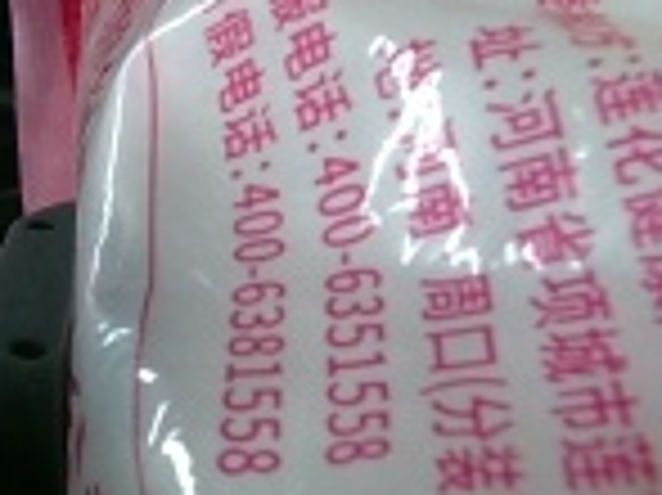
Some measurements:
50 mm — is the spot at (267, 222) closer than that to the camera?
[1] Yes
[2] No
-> 2
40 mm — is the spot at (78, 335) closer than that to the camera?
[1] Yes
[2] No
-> 2
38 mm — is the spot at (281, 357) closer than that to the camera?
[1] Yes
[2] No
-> 2
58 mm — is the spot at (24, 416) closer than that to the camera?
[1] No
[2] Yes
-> 1
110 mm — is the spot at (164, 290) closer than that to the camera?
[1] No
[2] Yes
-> 2
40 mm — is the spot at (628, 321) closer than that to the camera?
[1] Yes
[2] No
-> 2
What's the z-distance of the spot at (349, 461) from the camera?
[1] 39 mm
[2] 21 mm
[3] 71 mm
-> 3
